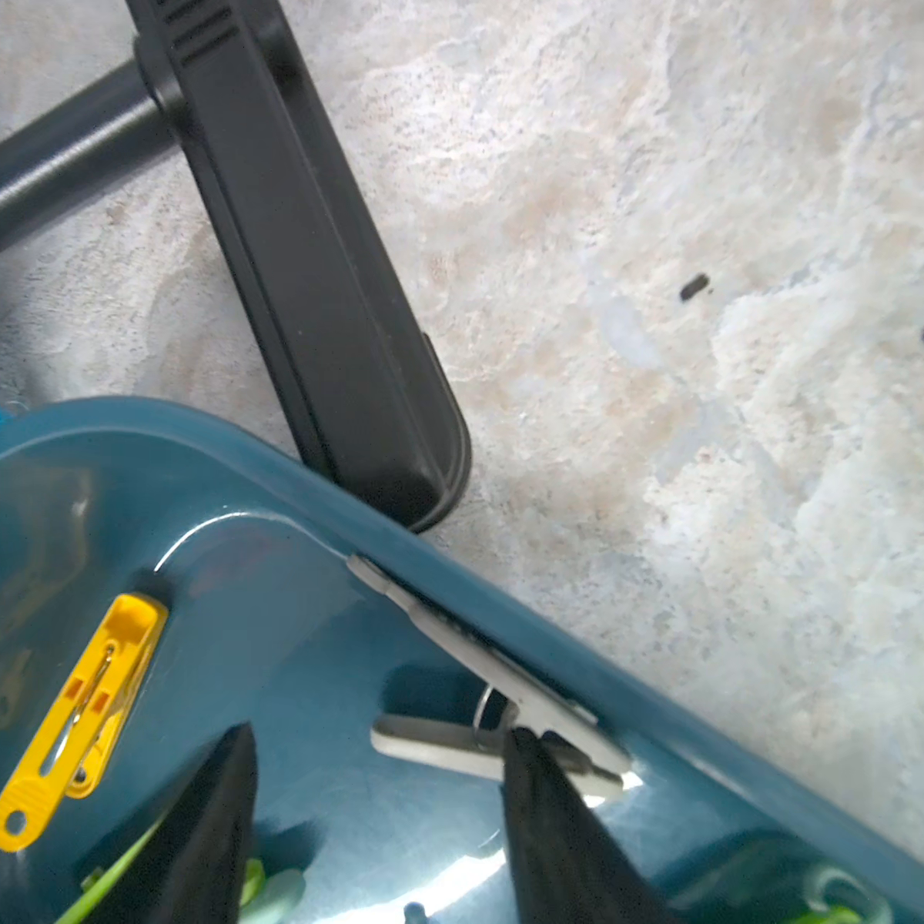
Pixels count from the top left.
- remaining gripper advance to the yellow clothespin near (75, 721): 3 cm
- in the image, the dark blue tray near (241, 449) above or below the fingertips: Above
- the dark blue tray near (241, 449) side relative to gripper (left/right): Left
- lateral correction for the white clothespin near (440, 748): Right
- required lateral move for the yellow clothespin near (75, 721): Left
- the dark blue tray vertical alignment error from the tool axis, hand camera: Up: 5 cm
